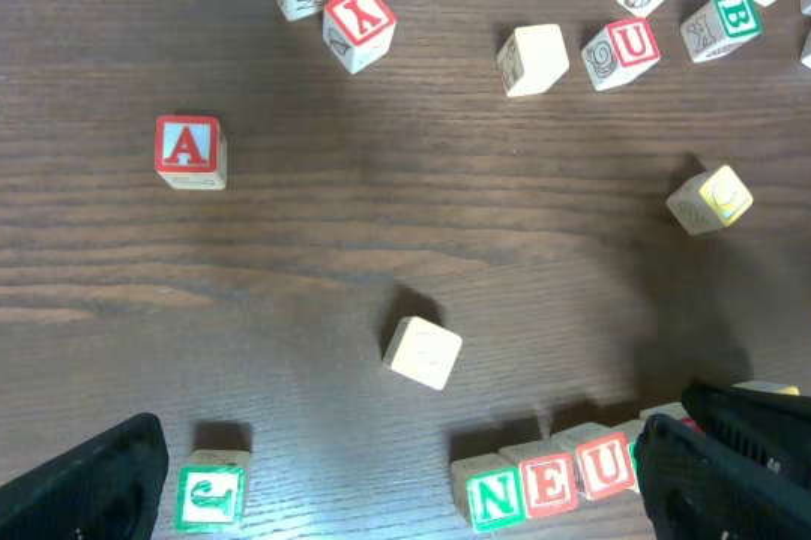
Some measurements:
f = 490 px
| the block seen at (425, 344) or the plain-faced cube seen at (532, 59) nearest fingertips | The block. |
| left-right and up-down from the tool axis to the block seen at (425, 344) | Right: 0.016 m / down: 0.075 m. |
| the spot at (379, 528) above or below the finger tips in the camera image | Below. |
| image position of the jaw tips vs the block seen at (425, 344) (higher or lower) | Lower. |
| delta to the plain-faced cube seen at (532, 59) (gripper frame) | Right: 0.081 m / up: 0.058 m / forward: 0.244 m. |
